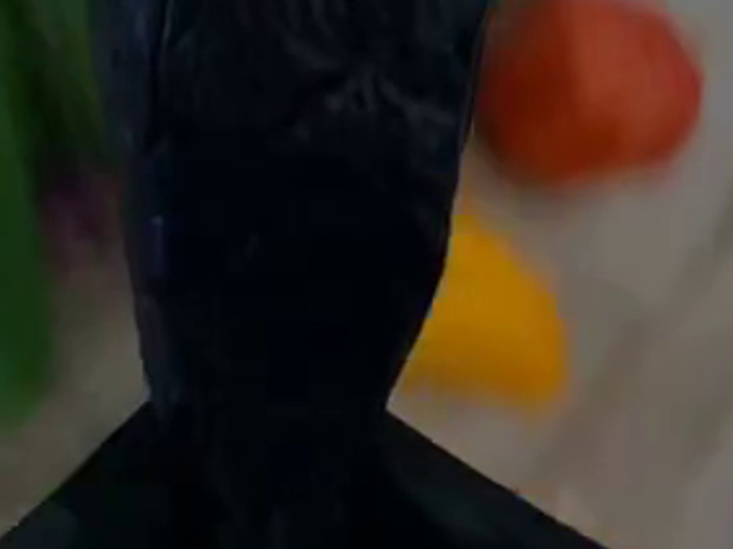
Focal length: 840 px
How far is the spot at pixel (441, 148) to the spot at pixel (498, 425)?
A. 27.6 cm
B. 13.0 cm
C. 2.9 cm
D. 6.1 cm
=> A
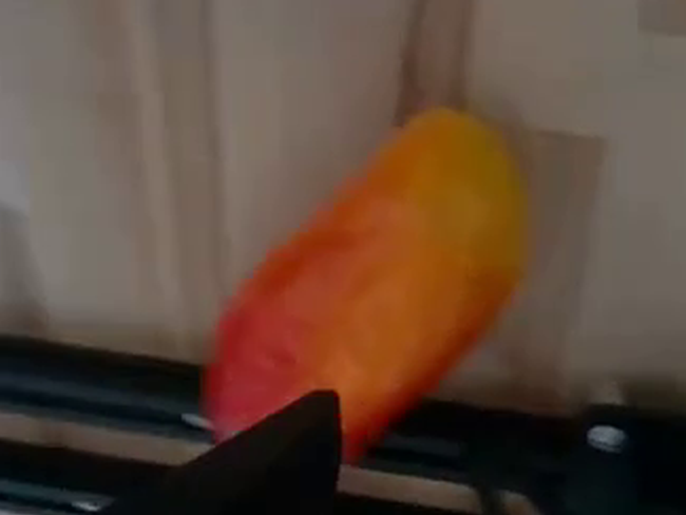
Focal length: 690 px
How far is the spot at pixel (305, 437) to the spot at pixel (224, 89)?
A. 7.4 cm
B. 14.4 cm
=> B
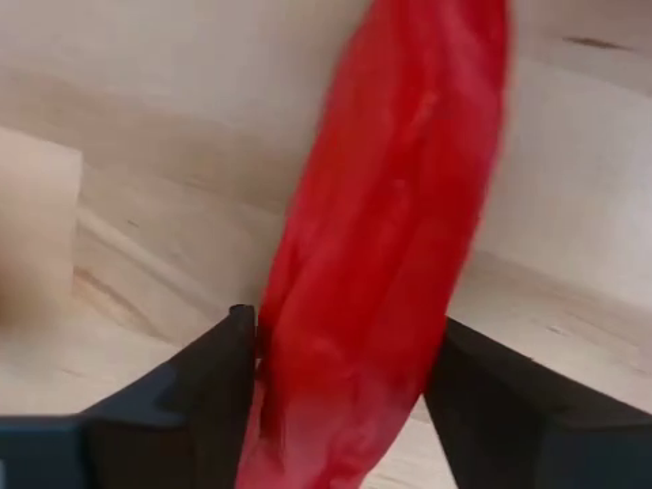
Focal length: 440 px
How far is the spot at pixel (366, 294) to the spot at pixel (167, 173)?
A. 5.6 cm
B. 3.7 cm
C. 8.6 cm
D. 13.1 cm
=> A
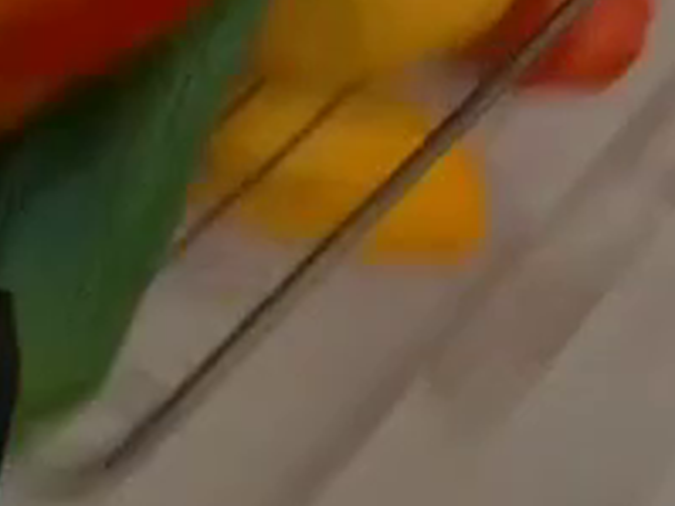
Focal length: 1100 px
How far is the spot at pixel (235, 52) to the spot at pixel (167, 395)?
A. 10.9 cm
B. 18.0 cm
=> B
